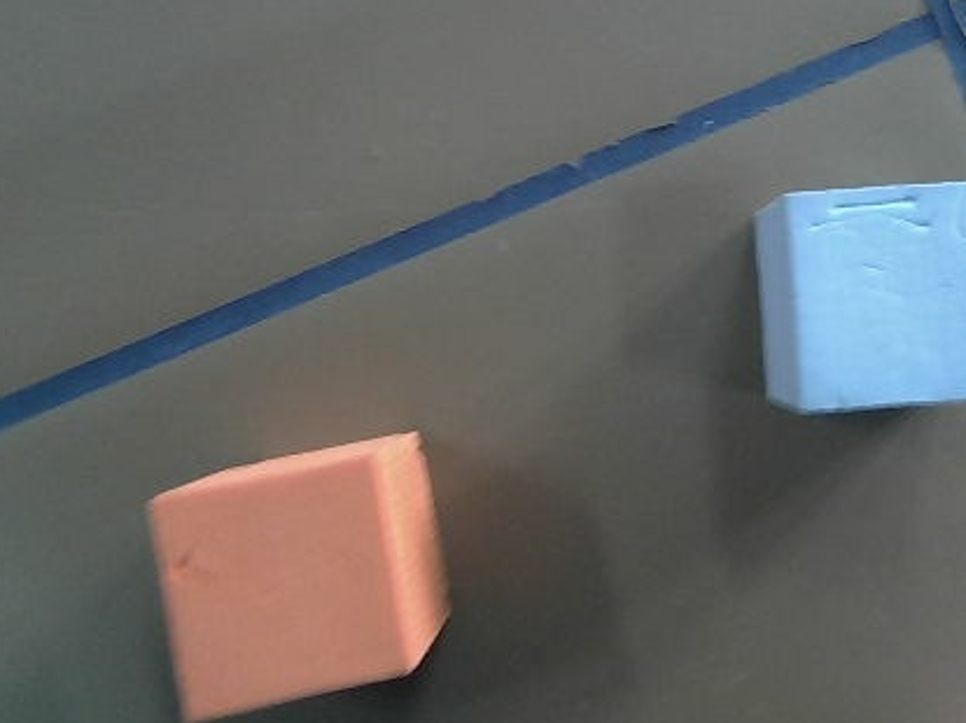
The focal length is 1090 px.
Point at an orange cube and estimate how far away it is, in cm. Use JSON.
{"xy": [302, 567], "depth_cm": 29.4}
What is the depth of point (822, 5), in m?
0.36
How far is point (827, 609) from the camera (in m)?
0.35
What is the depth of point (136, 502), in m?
0.35
